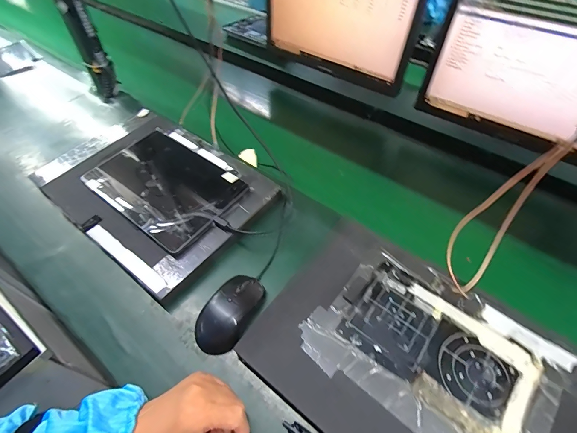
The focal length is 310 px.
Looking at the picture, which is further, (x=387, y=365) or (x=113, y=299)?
(x=113, y=299)

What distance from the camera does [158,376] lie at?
41.8 centimetres

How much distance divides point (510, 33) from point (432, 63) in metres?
0.12

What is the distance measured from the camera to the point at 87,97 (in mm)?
721

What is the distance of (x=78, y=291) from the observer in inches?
17.94

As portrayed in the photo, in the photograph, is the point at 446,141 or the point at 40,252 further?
the point at 446,141

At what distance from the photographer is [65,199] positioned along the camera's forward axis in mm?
517

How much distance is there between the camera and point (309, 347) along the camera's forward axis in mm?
381

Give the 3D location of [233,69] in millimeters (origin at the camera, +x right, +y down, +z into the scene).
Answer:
(-196, -526, 1116)

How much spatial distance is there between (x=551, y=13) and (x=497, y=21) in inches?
2.61

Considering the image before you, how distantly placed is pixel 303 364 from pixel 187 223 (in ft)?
0.85

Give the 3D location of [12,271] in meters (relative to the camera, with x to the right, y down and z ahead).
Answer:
(-0.610, 0.121, 0.690)

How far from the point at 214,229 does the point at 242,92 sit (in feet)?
3.01

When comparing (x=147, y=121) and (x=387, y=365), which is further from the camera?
(x=147, y=121)

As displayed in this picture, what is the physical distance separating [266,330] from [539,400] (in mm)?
312

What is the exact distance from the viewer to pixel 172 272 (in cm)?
44.4

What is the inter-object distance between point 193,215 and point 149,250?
81 mm

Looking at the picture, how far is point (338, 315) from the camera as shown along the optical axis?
40.3 centimetres

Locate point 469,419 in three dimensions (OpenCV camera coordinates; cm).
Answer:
(19.4, 21.7, 33.5)

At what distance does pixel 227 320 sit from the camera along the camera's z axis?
1.321 ft

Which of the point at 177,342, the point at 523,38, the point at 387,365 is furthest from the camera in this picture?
the point at 523,38

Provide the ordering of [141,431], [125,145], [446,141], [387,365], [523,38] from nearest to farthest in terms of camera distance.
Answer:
[141,431], [387,365], [523,38], [125,145], [446,141]

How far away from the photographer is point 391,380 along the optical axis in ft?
1.18
